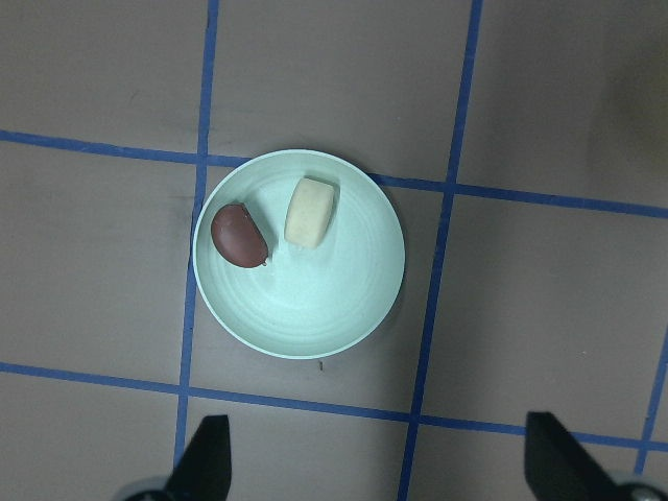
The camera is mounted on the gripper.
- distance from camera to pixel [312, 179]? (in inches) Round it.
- Roughly 18 in.
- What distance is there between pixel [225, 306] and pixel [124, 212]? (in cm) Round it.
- Roughly 14 cm.
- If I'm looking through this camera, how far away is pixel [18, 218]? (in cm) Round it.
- Roughly 48 cm.
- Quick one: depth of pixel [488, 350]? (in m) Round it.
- Roughly 0.49 m.
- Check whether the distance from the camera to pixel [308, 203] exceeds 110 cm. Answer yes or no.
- No.
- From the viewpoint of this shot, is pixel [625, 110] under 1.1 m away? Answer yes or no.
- Yes.
